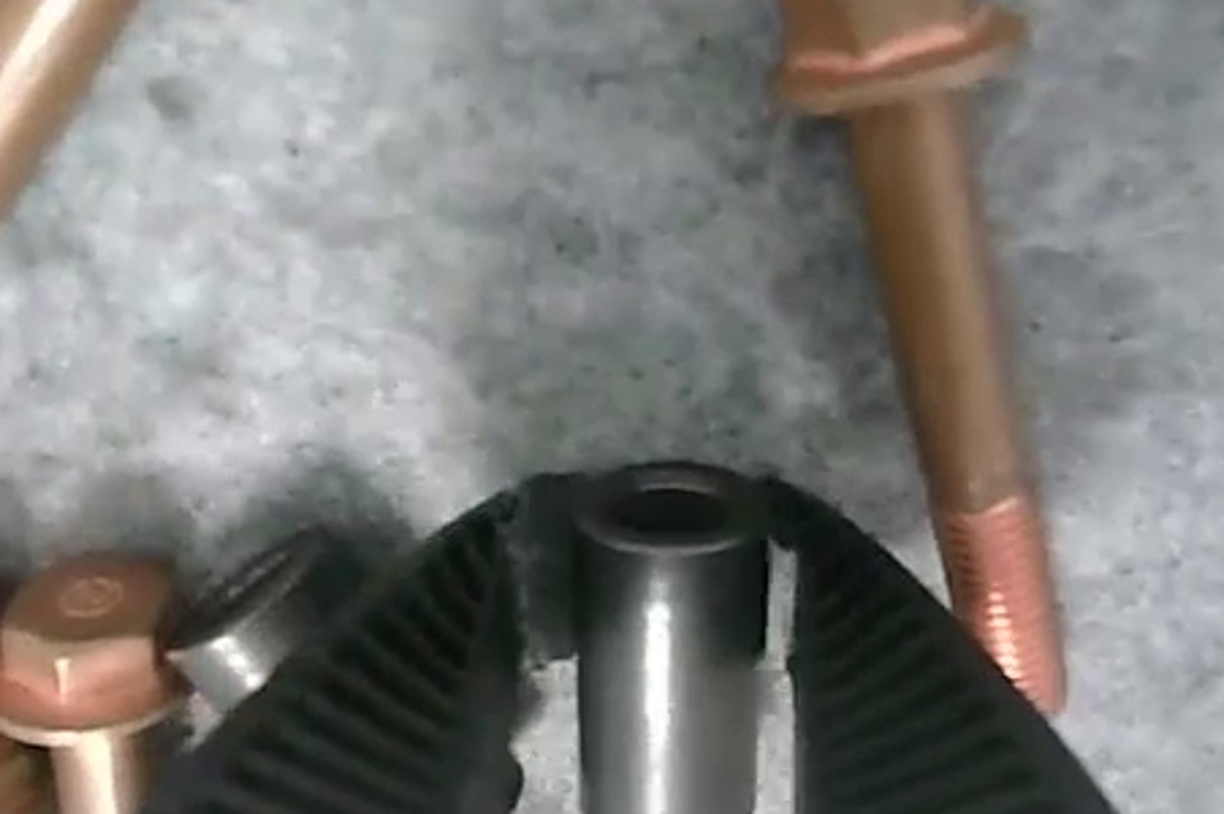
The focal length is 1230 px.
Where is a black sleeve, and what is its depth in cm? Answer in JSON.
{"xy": [668, 714], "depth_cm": 10.5}
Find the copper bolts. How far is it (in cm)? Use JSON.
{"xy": [926, 297], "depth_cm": 9.8}
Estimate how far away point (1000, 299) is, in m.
0.10
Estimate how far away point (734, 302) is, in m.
0.11
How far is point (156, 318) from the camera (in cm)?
11.3
